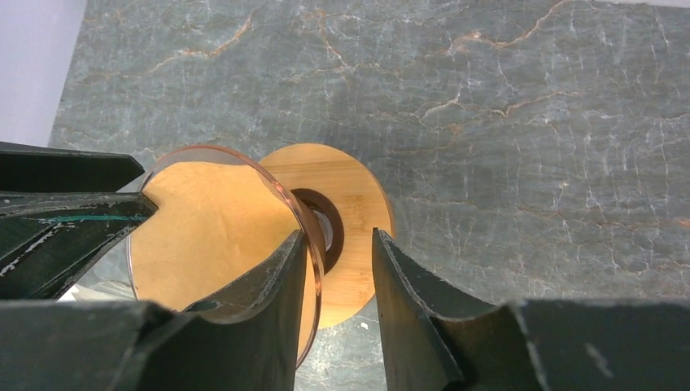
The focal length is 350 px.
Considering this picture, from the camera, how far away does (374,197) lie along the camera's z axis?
0.21 meters

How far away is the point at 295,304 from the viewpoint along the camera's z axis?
0.11 meters

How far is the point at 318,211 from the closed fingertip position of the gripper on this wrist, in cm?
7.8

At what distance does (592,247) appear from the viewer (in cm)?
28.9

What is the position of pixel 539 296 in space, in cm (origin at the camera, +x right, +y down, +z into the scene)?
(16.9, 8.7, 30.0)

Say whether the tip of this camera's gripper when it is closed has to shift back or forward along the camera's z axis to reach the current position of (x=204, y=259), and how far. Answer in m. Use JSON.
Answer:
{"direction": "forward", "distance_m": 0.020}

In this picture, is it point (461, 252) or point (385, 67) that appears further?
point (385, 67)

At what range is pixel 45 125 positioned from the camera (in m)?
0.59

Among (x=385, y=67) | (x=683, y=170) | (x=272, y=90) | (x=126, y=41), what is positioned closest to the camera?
(x=683, y=170)

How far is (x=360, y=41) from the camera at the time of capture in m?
0.38

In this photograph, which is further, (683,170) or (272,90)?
(272,90)

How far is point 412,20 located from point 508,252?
0.25 m

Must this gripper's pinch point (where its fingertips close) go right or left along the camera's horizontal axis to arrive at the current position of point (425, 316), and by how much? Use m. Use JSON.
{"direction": "right", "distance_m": 0.017}

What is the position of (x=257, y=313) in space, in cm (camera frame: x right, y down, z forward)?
(-1.6, 2.2, 6.5)

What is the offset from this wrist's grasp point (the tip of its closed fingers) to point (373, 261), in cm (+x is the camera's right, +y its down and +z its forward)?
(1.4, 0.8, -1.2)

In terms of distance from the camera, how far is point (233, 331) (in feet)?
0.16

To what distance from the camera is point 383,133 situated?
1.192 ft

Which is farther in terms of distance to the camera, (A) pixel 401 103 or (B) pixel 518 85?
(A) pixel 401 103

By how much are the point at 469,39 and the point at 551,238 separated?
0.20 meters

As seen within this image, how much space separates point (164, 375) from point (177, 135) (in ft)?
1.61

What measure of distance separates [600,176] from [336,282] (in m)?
0.24

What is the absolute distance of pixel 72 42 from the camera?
22.76 inches

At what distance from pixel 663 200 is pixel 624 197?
2.5 cm

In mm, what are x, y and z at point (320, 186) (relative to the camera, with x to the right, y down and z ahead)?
(-15, -6, 226)

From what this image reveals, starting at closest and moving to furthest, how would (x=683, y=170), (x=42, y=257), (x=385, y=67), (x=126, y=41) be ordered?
1. (x=42, y=257)
2. (x=683, y=170)
3. (x=385, y=67)
4. (x=126, y=41)

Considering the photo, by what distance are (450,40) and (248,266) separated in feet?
0.99

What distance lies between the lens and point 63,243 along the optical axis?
155 millimetres
